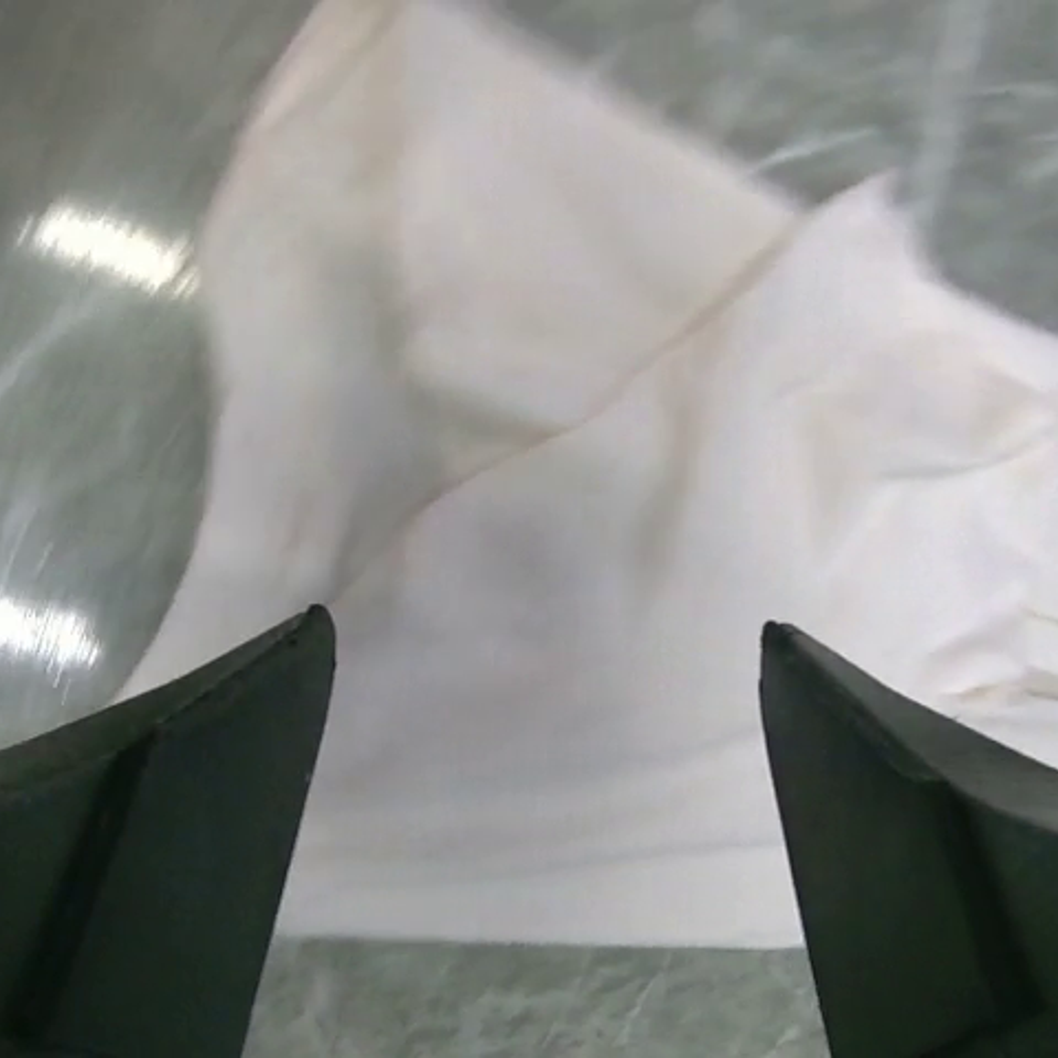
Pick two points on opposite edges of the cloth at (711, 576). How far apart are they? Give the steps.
Physical size: about 26.4 cm
Endpoints: (700, 944), (725, 160)
Size in pixels = sqrt((725 - 700)^2 + (944 - 160)^2) = 784 px
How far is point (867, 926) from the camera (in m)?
0.09
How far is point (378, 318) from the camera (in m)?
0.23
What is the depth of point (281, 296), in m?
0.22
